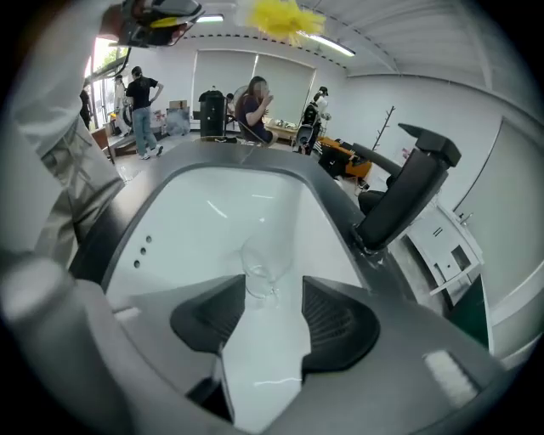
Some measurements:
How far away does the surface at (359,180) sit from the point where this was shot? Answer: 2.718 metres
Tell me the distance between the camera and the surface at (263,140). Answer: 1.618 metres
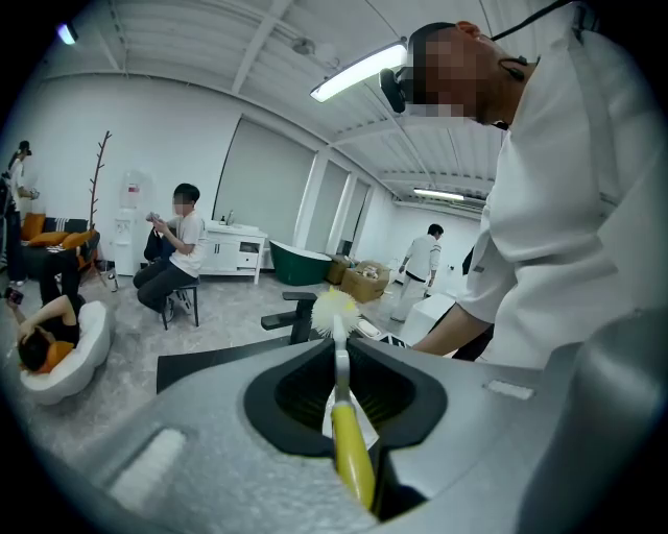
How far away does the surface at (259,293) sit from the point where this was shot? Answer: 2.106 metres
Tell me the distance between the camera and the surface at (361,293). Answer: 2.858 metres
